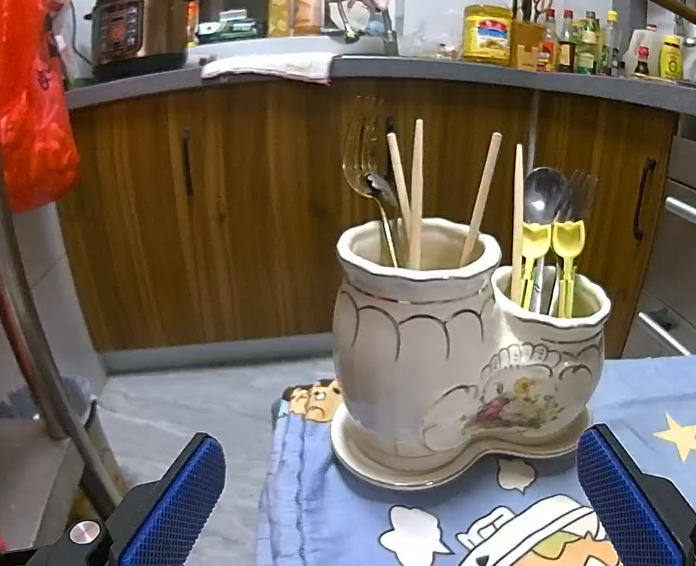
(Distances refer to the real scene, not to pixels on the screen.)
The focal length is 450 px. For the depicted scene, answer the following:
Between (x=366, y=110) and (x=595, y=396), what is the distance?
801mm

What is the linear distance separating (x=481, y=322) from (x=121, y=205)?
3.278ft

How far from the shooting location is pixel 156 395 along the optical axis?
1119 mm

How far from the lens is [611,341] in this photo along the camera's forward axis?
78.9cm

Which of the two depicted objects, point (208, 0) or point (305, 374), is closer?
point (305, 374)

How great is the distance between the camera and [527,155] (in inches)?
41.54

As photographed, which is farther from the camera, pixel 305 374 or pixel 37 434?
pixel 305 374

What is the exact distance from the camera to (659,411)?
0.983ft

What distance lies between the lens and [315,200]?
104.7 cm

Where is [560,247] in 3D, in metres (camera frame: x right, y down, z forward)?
(0.142, -0.025, 0.279)

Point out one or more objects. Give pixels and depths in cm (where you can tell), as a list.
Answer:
- cream ceramic double-pot utensil holder (439,355): 21.0 cm
- gold fork (362,172)
- steel spoon (542,194): 28.8 cm

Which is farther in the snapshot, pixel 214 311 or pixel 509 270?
pixel 214 311

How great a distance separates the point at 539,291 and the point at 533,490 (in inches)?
5.27

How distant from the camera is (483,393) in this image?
9.05 inches

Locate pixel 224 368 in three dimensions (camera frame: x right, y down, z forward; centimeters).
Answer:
(-35.4, 23.7, 122.6)

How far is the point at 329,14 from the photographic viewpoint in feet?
4.567

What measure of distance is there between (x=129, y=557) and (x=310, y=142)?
3.262 feet

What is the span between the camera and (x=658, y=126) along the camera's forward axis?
60.0cm
